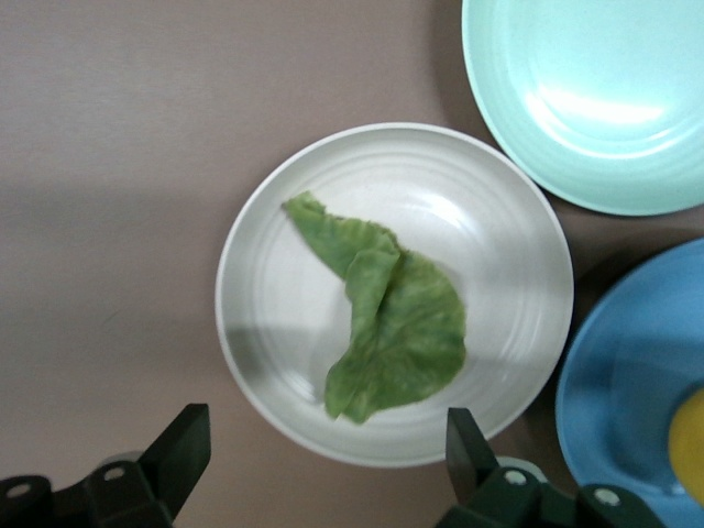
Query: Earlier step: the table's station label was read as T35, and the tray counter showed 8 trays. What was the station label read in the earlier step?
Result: T35
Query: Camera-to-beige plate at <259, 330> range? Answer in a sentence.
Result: From where the picture was taken, the beige plate at <259, 330> is about 253 millimetres away.
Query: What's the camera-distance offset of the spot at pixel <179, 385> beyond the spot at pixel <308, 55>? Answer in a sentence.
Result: Seen from the camera, the spot at pixel <179, 385> lies further off than the spot at pixel <308, 55> by about 41 millimetres.
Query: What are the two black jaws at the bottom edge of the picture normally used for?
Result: Gripping and picking up objects
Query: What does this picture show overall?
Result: A green lettuce leaf lies on a white plate, with a mint-green plate and a blue dish holding something yellow to the right, and black gripper jaws at the bottom edge.
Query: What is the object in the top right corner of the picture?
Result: An empty mint-green plate
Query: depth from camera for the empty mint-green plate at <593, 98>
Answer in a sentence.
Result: In this image, the depth of the empty mint-green plate at <593, 98> is roughly 231 millimetres.
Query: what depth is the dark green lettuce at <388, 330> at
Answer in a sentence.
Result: Measured from the camera, the dark green lettuce at <388, 330> is 246 millimetres away.
